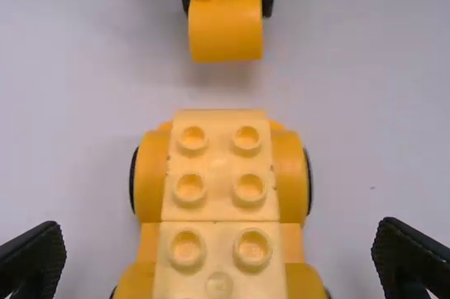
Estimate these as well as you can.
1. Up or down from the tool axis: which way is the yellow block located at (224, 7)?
Up.
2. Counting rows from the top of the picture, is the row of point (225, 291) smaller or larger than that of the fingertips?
Larger.
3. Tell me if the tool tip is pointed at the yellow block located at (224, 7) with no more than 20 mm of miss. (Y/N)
N.
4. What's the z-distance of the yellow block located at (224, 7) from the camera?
About 137 mm.
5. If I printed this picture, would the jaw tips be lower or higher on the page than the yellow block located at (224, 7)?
Lower.
